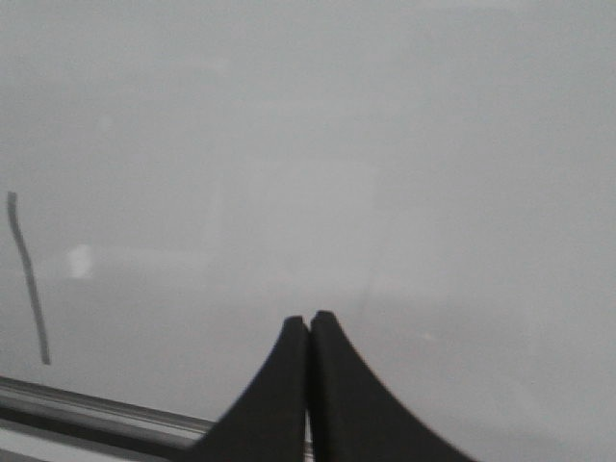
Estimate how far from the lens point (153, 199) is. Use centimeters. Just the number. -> 21.2
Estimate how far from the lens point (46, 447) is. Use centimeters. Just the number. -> 29.4
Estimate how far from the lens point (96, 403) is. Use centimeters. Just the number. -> 26.1
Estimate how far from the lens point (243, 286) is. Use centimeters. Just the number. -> 21.3
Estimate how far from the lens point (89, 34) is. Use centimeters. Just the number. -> 19.9
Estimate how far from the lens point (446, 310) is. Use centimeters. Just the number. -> 19.4
